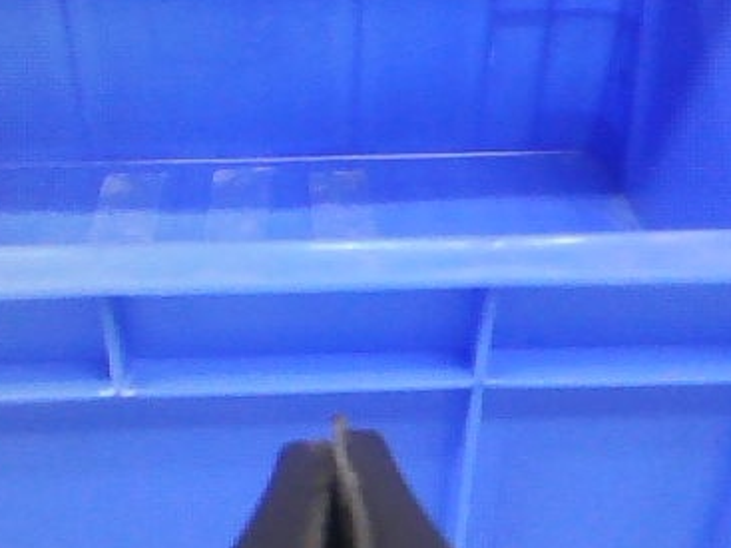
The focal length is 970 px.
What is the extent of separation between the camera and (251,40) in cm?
44.8

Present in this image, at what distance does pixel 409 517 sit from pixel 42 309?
9.2cm

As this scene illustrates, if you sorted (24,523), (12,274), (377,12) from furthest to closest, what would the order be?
1. (377,12)
2. (24,523)
3. (12,274)

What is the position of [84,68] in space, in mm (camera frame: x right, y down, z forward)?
(-131, -96, 449)

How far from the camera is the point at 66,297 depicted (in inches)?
6.18

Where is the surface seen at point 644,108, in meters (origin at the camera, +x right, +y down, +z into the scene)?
(0.127, -0.075, 0.448)

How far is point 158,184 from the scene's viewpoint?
467mm

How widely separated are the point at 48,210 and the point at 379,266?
0.326 meters

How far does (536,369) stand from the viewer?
0.179 metres

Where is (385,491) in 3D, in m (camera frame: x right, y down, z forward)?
(0.002, 0.022, 0.098)

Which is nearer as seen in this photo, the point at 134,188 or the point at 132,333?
the point at 132,333

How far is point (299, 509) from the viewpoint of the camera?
0.310 feet

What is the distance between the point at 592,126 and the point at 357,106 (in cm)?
11.8

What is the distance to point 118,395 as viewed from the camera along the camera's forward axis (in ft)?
0.571

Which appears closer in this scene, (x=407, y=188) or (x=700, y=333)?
(x=700, y=333)

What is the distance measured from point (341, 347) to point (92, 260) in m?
0.047

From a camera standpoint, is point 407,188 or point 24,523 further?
point 407,188

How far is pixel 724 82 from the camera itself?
1.191 feet

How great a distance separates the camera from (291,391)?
0.574 feet

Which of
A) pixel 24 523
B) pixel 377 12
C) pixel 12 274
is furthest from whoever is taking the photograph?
pixel 377 12

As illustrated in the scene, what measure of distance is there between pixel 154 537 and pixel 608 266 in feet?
0.364

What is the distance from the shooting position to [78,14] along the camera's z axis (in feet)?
1.420

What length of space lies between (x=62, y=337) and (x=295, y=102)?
315mm
